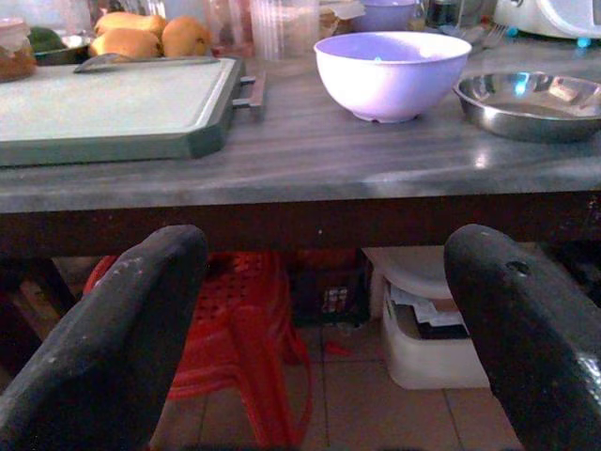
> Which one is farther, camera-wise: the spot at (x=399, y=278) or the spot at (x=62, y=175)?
the spot at (x=399, y=278)
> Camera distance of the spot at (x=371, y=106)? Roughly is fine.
about 0.33m
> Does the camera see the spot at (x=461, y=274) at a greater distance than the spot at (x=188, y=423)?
no
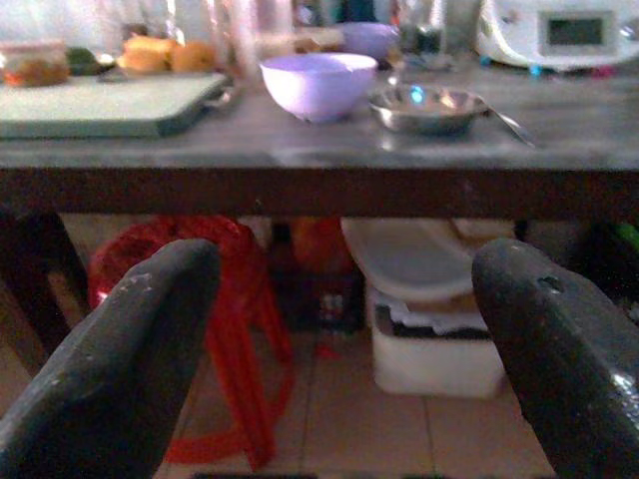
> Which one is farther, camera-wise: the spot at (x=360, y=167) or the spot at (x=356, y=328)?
the spot at (x=356, y=328)
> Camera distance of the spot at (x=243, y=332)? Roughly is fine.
about 0.70m
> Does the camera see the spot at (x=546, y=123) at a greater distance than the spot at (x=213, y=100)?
no
